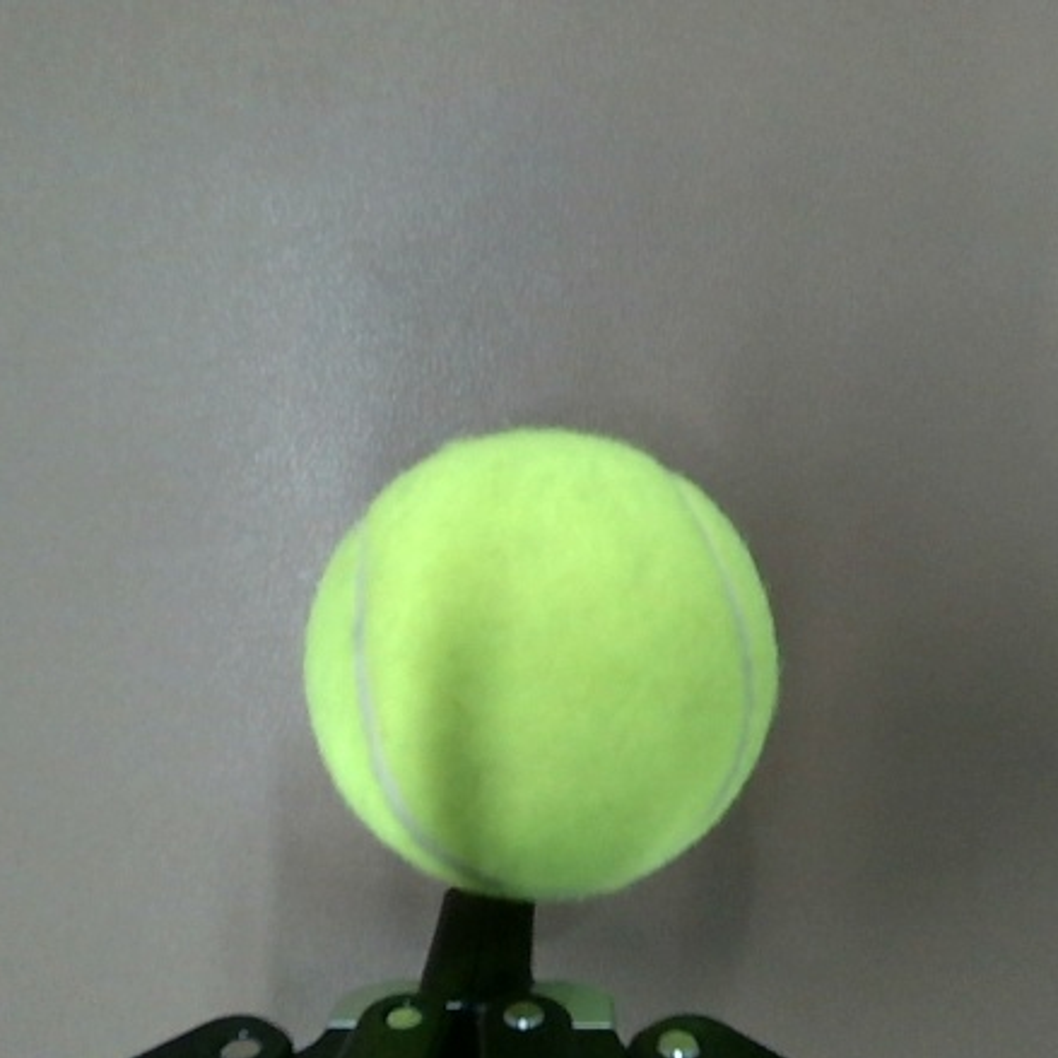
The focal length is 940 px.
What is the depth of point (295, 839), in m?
0.163
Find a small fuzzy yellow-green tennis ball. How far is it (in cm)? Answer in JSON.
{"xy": [545, 661], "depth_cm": 12.8}
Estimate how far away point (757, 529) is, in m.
0.159
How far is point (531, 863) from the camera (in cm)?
13.1
